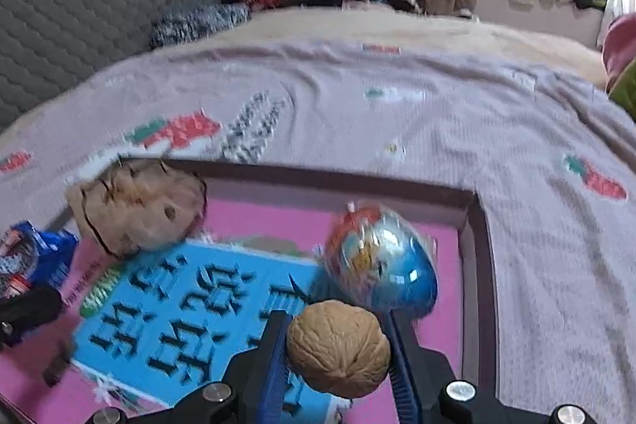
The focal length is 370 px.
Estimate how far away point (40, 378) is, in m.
0.16
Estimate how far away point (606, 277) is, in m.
0.21
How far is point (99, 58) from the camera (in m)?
0.78
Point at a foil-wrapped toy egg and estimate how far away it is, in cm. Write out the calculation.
Pixel: (375, 257)
Edge pixels: (337, 219), (430, 311)
Size in the image = √((430 - 337)² + (311 - 219)²) = 131 px
Physical size ≈ 6.8 cm
Depth = focal length · physical size / size in the image = 370 · 6.8 / 131 = 19.2 cm
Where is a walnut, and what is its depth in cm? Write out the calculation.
Pixel: (338, 347)
Edge pixels: (287, 335), (388, 362)
Size in the image = √((388 - 287)² + (362 - 335)²) = 105 px
Physical size ≈ 3.0 cm
Depth = focal length · physical size / size in the image = 370 · 3.0 / 105 = 10.6 cm
